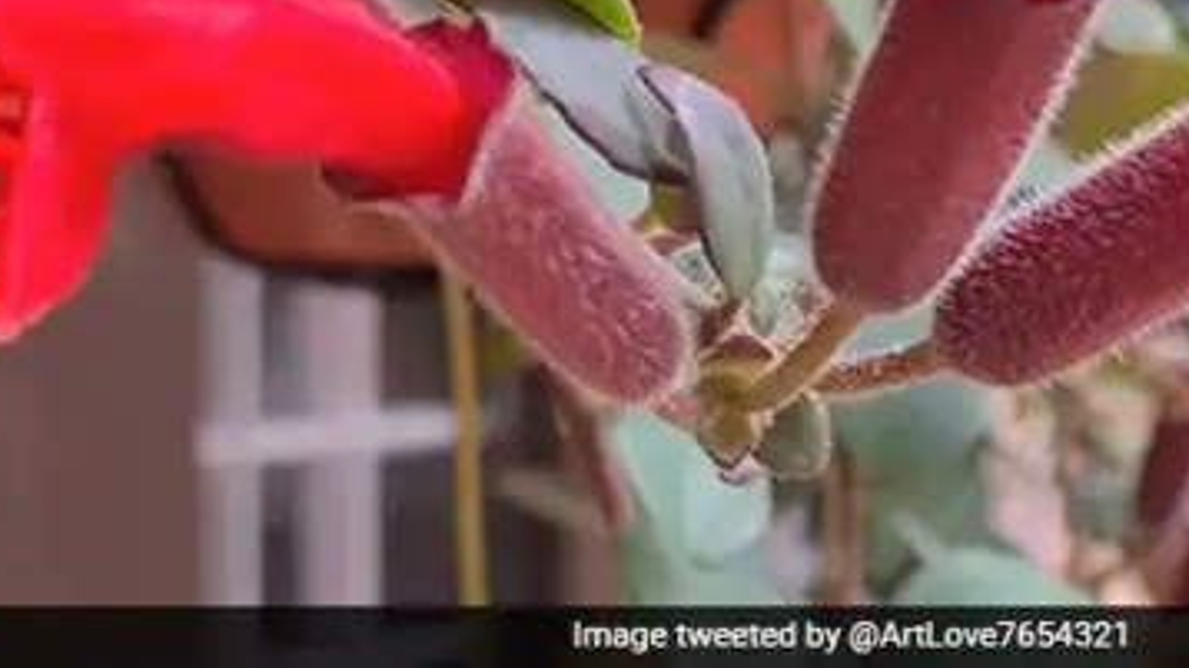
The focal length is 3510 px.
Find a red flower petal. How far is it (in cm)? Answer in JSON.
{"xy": [48, 224], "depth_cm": 16.9}
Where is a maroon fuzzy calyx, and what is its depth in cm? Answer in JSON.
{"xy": [941, 101], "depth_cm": 19.3}
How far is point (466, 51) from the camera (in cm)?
18.6
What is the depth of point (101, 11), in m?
0.17
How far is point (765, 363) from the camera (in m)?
0.20
